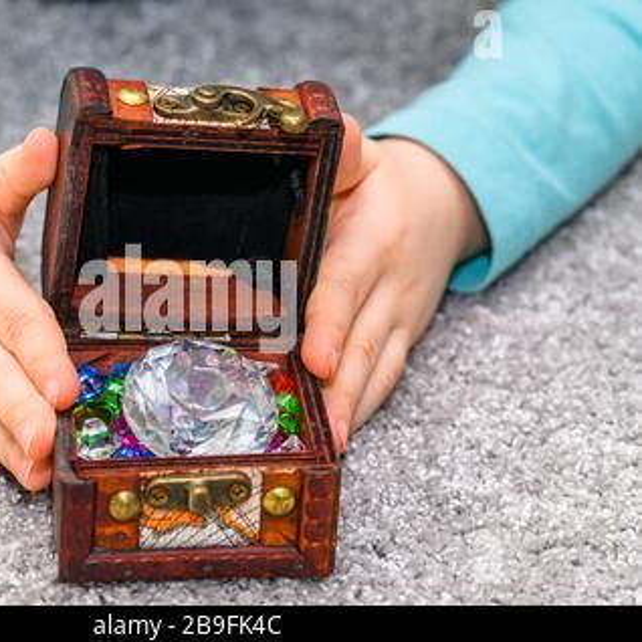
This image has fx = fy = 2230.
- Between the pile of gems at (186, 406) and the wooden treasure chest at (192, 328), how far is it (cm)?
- 4.4 centimeters
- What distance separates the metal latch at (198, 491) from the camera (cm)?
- 66.8 centimeters
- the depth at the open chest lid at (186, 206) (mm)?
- 749 millimeters
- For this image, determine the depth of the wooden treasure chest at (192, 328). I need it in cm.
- 74.1 centimeters
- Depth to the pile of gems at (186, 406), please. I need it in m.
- 0.705 meters
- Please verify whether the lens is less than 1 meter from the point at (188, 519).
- Yes
